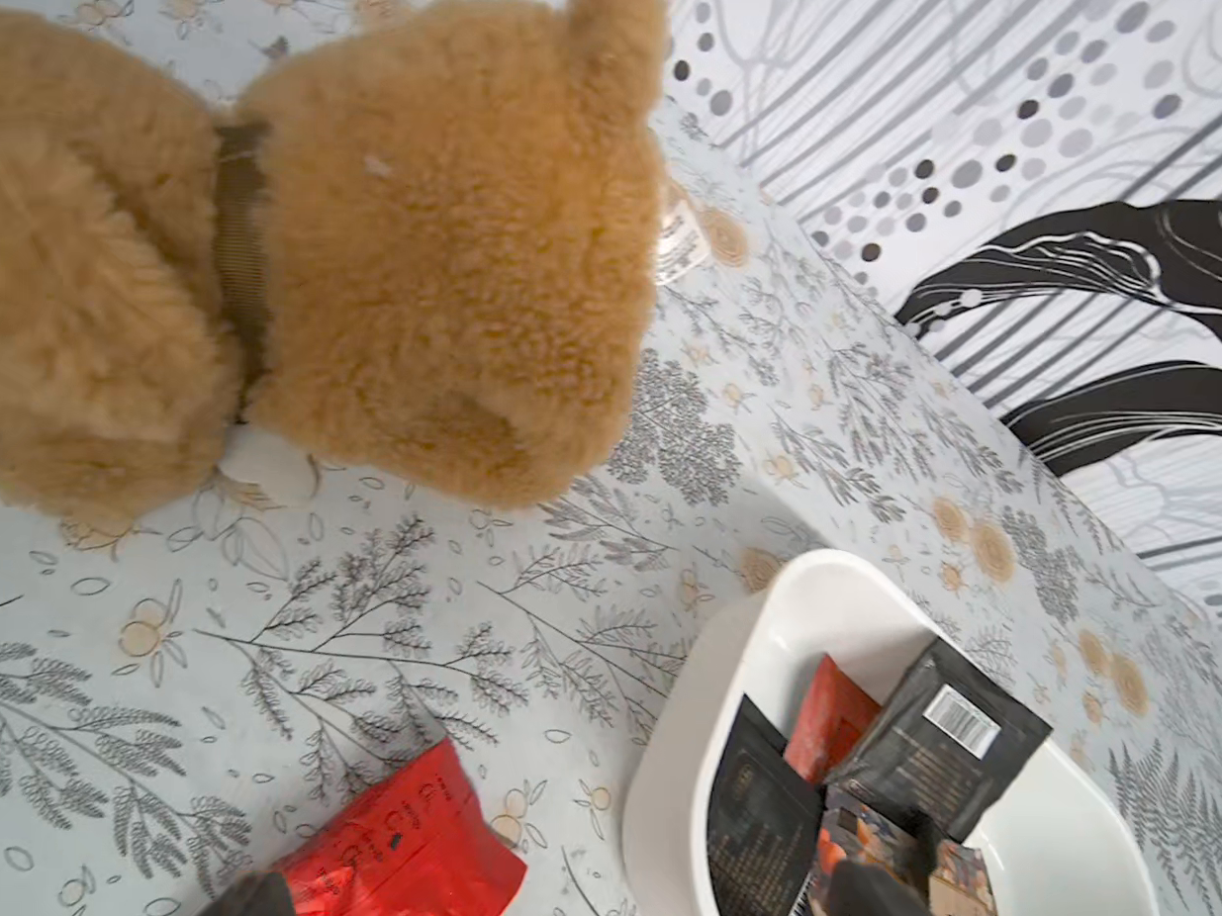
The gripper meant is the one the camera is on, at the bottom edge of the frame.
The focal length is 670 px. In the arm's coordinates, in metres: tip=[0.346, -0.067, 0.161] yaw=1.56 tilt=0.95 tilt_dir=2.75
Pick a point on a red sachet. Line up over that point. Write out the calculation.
Red sachet: pixel (402, 882)
Spot straight below the gripper: (351, 851)
Offset right in the picture ≈ 0.016 m
Offset up in the picture ≈ -0.008 m
Picture right, in the arm's axes = (cos(yaw), sin(yaw)) = (cos(1.56), sin(1.56)) = (0.011, 1.000)
Picture up, in the arm's axes = (-sin(yaw), cos(yaw)) = (-1.000, 0.011)
Move = offset right × picture right + offset up × picture up = 0.016 × (0.011, 1.000) + (-0.008) × (-1.000, 0.011) = (0.008, 0.016) m
Target = tip + move = (0.346, -0.067) + (0.008, 0.016) = (0.354, -0.051) m
Distance to move = √(0.008² + 0.016²) = 0.018 m
Lined up before the move (within 0.02 m)? 0.018 < 0.02, so yes
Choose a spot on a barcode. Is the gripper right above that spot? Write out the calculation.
Barcode: pixel (956, 718)
Spot straight below the gripper: (351, 851)
Offset right in the picture ≈ 0.245 m
Offset up in the picture ≈ 0.045 m
Picture right, in the arm's axes = (cos(yaw), sin(yaw)) = (cos(1.56), sin(1.56)) = (0.011, 1.000)
Picture up, in the arm's axes = (-sin(yaw), cos(yaw)) = (-1.000, 0.011)
Move = offset right × picture right + offset up × picture up = 0.245 × (0.011, 1.000) + 0.045 × (-1.000, 0.011) = (-0.042, 0.245) m
Target = tip + move = (0.346, -0.067) + (-0.042, 0.245) = (0.304, 0.178) m
Distance to move = √((-0.042)² + 0.245²) = 0.249 m
Lined up (within 0.02 m)? 0.249 ≥ 0.02, so no
